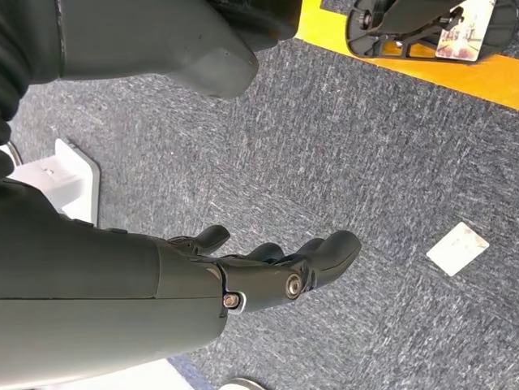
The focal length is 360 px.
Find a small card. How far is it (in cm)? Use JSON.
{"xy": [456, 248], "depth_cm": 56.2}
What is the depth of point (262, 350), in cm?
91.8
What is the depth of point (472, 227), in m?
0.542
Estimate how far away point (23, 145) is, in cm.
164.3
